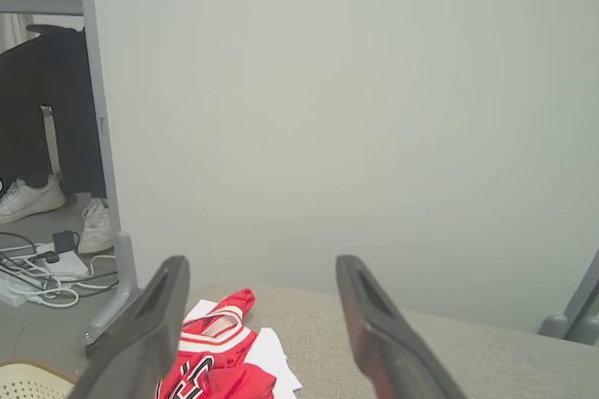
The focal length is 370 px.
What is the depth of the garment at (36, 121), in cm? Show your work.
Actual span ≈ 50.8 cm
Endpoints: (26, 42), (45, 184)
Apparent span = √((45 − 26)² + (184 − 42)²) = 143 px
Distance from the camera = focal length × actual span ÷ apparent span = 370 × 50.8 ÷ 143 = 131.4 cm
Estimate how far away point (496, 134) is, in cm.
61.1
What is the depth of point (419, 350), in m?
0.073
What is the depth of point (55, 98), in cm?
124.1
